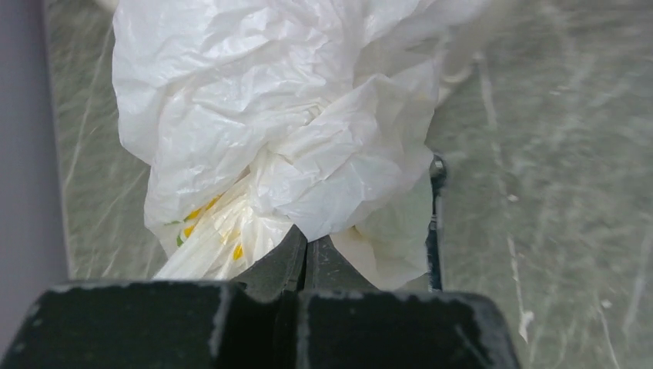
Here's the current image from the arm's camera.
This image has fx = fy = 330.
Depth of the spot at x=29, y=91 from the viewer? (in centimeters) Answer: approx. 40 cm
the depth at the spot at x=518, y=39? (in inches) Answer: approx. 14 in
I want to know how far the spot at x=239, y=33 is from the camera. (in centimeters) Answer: approx. 15 cm
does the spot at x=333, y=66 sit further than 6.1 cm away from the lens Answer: yes
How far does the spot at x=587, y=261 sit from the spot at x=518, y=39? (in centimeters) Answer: approx. 25 cm
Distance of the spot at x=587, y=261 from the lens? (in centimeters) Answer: approx. 34 cm
